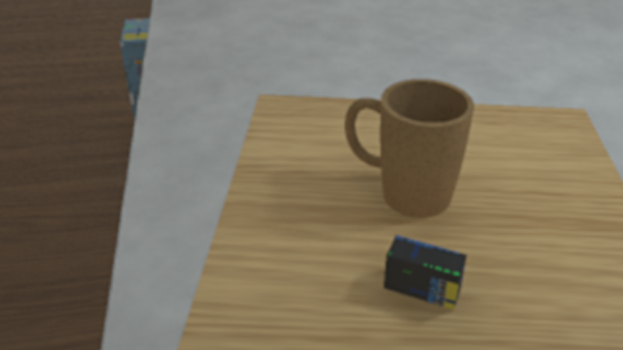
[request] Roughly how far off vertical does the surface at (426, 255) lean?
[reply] Roughly 90 degrees
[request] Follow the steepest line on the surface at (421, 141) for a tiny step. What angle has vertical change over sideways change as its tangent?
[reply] Roughly 88 degrees
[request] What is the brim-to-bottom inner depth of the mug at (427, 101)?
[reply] Roughly 95 mm
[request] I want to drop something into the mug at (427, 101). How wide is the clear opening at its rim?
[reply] Roughly 66 mm
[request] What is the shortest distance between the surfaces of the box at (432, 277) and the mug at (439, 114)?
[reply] Roughly 58 mm
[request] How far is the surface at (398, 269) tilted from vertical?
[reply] Roughly 0 degrees
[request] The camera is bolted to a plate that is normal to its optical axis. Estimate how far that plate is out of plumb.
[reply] Roughly 38 degrees
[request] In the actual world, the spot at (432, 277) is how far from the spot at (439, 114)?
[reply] Roughly 158 mm
